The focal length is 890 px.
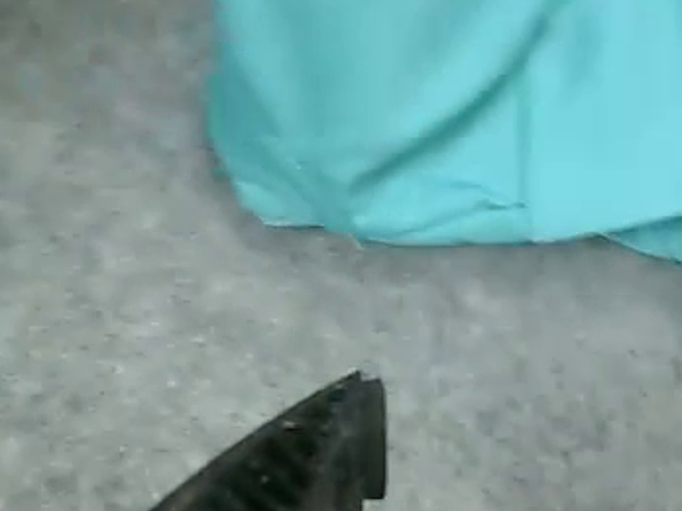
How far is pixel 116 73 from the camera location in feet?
0.701

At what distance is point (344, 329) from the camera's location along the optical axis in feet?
0.755

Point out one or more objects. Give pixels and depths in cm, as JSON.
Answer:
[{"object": "bunched teal shirt", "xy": [547, 40], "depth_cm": 22.2}]

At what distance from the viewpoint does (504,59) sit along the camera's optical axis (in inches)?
8.49

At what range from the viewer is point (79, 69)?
0.697 feet

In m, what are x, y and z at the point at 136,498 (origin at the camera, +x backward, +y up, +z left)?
(-0.228, -0.061, 0.051)

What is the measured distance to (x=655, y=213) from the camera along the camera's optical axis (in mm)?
221

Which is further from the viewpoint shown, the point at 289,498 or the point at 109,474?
the point at 109,474

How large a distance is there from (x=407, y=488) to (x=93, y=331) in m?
0.091

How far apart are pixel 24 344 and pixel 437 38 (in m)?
0.121

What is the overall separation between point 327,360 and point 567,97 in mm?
91

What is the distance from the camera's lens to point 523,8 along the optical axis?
0.214 meters

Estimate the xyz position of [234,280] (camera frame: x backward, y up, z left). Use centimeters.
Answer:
(-22.4, -0.6, 2.6)

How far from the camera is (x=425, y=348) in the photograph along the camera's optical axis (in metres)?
0.234

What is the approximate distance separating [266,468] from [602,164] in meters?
0.144

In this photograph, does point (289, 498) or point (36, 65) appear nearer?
point (289, 498)

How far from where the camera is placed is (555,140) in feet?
0.731
